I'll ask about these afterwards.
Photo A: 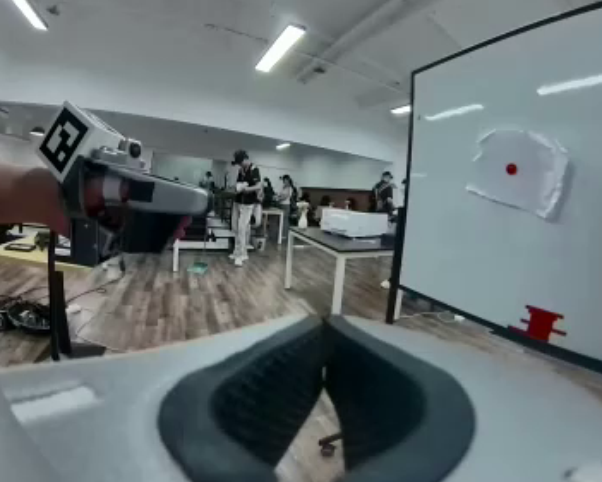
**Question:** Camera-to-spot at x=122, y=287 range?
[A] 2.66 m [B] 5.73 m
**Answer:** A

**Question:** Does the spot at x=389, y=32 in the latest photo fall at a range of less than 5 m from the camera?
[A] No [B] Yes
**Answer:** B

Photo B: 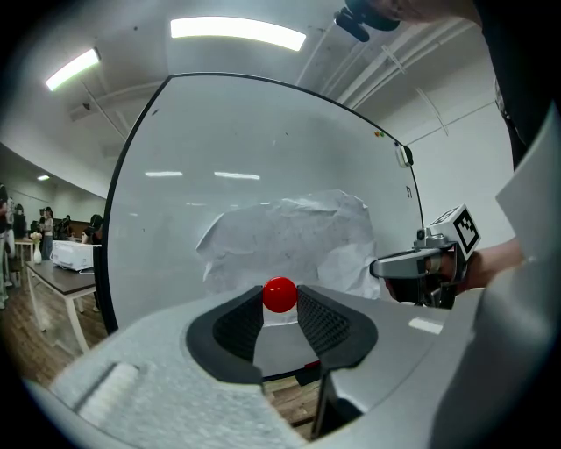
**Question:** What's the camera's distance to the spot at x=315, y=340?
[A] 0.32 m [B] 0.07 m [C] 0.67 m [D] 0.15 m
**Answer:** B

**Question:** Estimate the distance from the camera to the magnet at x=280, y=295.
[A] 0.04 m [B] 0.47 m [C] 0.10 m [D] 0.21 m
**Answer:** C

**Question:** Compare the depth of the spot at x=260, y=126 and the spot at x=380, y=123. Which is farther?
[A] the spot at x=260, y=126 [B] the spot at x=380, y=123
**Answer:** B

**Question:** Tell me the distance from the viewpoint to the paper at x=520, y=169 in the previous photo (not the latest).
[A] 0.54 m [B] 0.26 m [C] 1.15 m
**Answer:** A

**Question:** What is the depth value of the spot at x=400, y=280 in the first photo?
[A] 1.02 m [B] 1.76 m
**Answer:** A

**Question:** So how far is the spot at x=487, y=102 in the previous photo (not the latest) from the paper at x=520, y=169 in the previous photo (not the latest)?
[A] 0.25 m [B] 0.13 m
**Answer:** A

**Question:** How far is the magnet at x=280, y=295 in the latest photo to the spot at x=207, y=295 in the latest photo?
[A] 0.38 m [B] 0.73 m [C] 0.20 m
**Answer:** C

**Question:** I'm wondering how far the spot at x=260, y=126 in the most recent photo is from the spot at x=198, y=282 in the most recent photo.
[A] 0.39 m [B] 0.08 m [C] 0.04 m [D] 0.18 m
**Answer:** A

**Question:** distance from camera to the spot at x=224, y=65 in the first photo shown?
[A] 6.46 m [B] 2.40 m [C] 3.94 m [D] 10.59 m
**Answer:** C

